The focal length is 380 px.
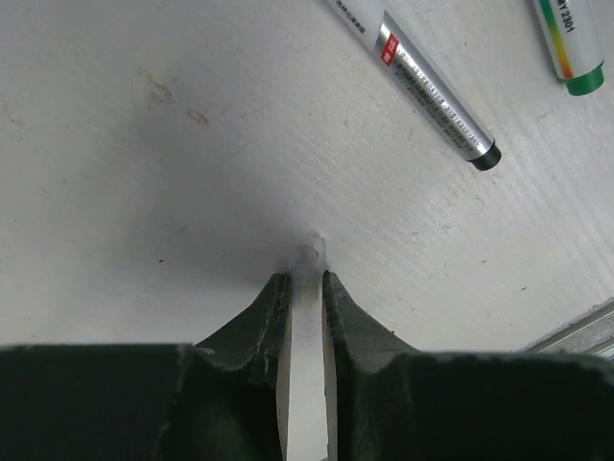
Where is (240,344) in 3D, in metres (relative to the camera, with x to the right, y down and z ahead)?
(-0.014, 0.023, 0.077)

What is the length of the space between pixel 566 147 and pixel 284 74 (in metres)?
0.099

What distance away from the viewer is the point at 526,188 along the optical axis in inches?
5.35

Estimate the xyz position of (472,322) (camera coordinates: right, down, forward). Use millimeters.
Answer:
(78, 41, 177)

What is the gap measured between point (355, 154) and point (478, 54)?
0.045 metres

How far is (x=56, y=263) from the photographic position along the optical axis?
0.137 m

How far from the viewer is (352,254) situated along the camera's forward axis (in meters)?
0.147

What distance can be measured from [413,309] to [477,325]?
0.121ft

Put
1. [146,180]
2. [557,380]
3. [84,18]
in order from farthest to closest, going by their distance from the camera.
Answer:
[146,180]
[84,18]
[557,380]

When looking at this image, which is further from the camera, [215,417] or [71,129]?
[71,129]

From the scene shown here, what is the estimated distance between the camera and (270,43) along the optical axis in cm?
10.2

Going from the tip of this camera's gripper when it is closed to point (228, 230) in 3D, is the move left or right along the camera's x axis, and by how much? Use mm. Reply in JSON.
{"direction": "left", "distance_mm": 28}

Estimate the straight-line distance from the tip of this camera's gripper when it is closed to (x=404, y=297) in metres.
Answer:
0.045

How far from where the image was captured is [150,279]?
0.476 ft

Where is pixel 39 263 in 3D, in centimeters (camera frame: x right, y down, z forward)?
(-9.8, 1.1, 13.6)

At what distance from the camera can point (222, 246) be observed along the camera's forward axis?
0.139 m

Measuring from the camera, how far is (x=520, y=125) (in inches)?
4.78

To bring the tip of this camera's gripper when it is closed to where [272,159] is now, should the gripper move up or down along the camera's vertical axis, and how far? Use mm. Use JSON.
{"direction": "up", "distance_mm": 42}

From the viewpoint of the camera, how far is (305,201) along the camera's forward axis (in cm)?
13.1

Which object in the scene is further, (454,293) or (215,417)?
(454,293)

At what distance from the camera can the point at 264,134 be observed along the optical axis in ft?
0.381

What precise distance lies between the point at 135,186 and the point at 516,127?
126mm

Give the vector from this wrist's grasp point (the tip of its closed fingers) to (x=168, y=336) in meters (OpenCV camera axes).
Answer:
(-0.061, 0.027, 0.015)

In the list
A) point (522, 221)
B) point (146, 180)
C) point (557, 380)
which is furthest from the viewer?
point (522, 221)

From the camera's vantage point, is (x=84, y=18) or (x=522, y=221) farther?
(x=522, y=221)

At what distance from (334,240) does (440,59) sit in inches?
2.72

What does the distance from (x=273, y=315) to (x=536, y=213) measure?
11.1 centimetres
